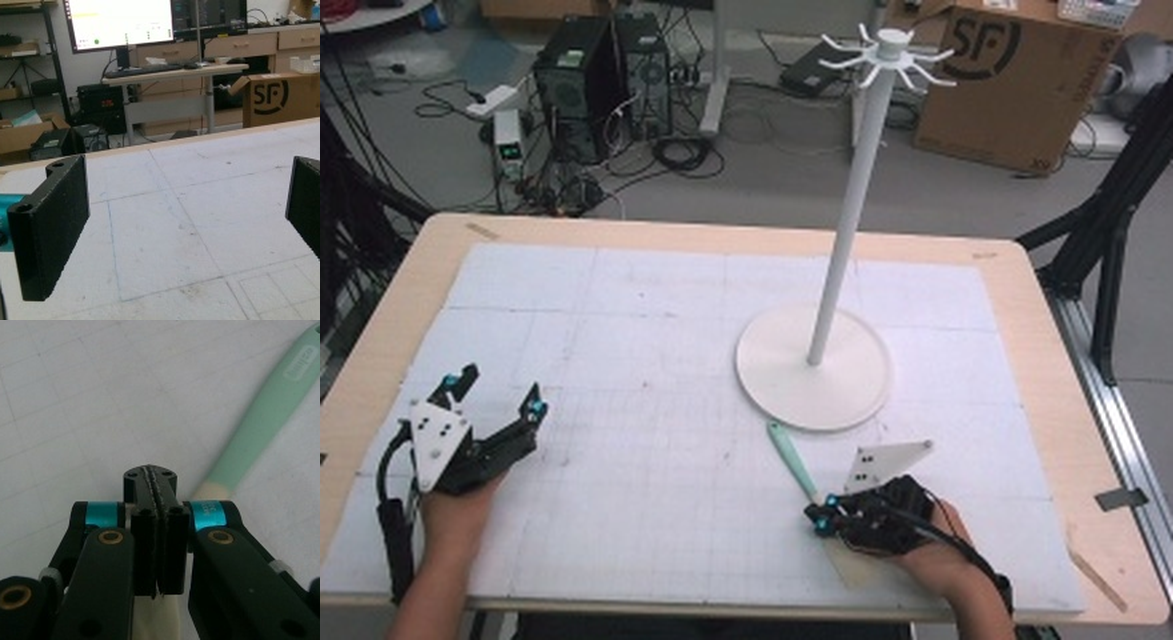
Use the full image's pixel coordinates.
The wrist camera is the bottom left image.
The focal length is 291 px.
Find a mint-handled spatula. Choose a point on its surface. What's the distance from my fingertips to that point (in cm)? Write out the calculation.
Where the fingertips would meet: pixel (140, 496), depth ≈ 11.2 cm
Mint-handled spatula: pixel (272, 405), depth ≈ 12.4 cm
Ahead = object depth - fingertip depth = 12.4 - 11.2 = 1.2 cm
Right of the fingertips ≈ 5.8 cm
Down from the fingertips ≈ -3.8 cm
Distance = √(ahead² + right² + down²) = √(1.2² + 5.8² + (-3.8)²) = 7.0 cm
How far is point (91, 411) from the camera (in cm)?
13.8
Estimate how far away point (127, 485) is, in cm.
9.5
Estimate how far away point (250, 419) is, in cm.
12.4
